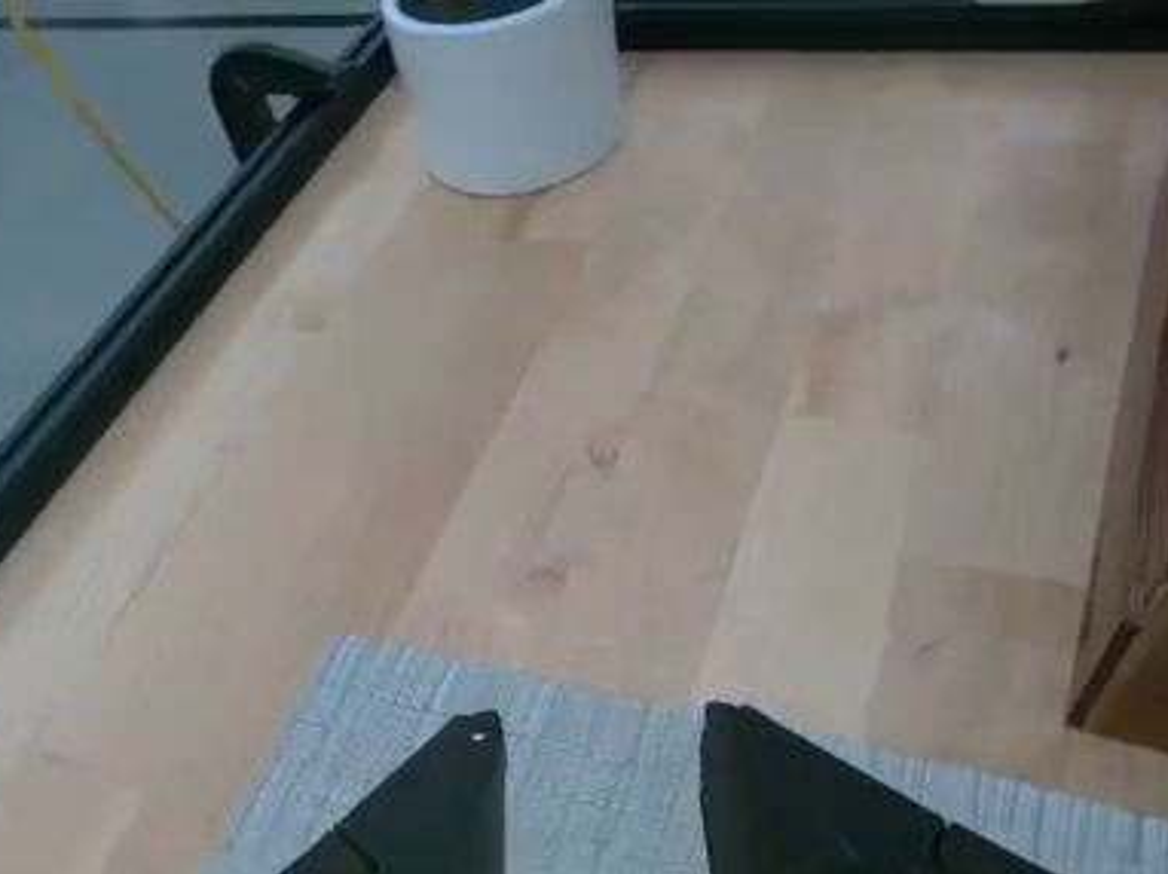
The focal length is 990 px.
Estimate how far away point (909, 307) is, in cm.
34.3
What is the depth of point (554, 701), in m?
0.278
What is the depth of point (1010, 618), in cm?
26.5
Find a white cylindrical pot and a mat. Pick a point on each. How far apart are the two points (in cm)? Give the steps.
White cylindrical pot: at (499, 90), depth ~ 39.5 cm
Mat: at (585, 799), depth ~ 25.8 cm
Gap across the image ~ 25.2 cm
Depth gap = 39.5 - 25.8 = 13.7 cm
Straight-line distance = sqrt(gap across the image**2 + depth gap**2) = sqrt(25.2**2 + 13.7**2) = 28.7 cm
